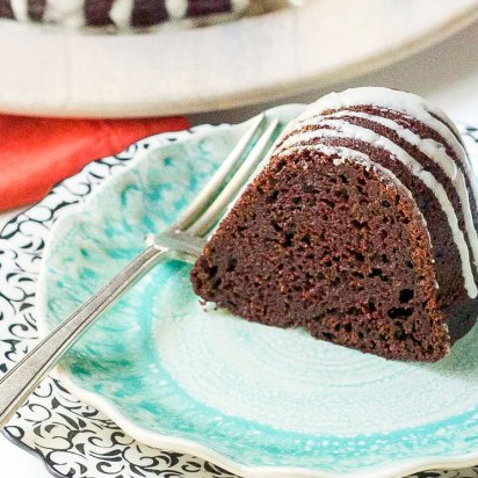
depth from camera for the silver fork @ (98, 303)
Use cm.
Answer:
53.7
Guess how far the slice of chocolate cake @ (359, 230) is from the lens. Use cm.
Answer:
54.0
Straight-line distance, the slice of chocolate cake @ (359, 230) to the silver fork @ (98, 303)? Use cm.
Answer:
8.3
